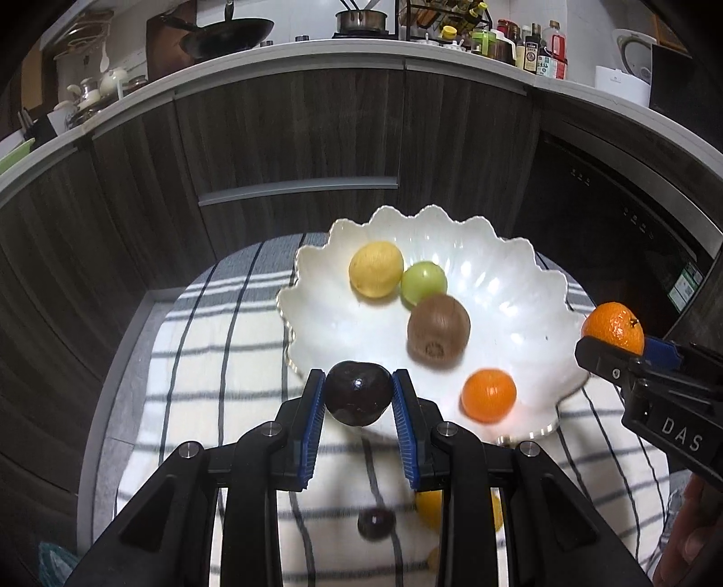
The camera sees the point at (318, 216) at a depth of 77 cm.
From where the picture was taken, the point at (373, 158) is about 66 cm away.
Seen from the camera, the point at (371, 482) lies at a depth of 18 cm.
